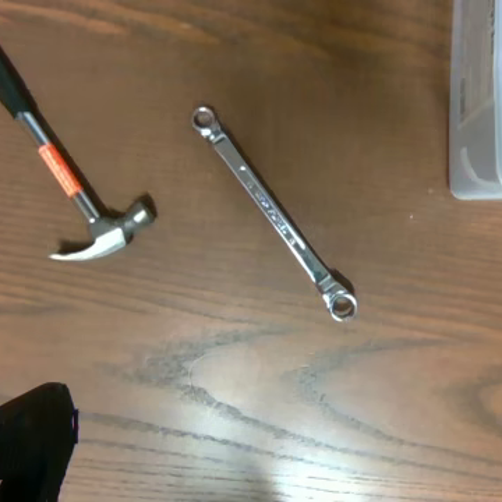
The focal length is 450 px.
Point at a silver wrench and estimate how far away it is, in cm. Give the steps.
Position in the image: (338, 297)
Edge pixels: (198, 108), (352, 318)
Size in the image = sqrt((352 - 198)**2 + (318 - 108)**2) = 260 px
Actual size ~ 17.0 cm
Distance = focal length * actual size / size in the image = 450 * 17.0 / 260 = 29.4 cm
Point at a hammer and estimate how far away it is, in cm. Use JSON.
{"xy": [112, 230], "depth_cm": 28.5}
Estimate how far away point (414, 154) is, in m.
0.302
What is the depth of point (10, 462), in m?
0.076
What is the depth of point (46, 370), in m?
0.292
